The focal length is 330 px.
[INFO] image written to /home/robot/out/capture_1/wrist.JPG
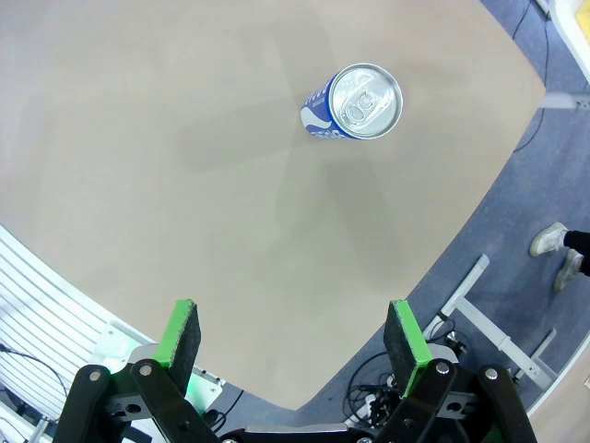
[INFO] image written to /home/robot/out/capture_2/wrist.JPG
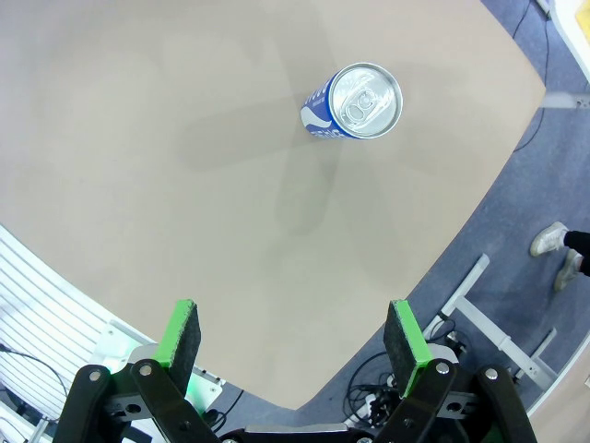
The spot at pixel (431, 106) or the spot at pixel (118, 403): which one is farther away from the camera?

the spot at pixel (431, 106)

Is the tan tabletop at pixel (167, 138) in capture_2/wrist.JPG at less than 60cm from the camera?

yes

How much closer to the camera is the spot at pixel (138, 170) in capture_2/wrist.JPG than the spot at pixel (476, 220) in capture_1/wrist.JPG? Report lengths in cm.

107.4cm

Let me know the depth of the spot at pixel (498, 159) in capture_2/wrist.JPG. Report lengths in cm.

37.7cm

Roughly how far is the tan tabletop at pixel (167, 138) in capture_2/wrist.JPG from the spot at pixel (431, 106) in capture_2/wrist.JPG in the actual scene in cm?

29.8cm

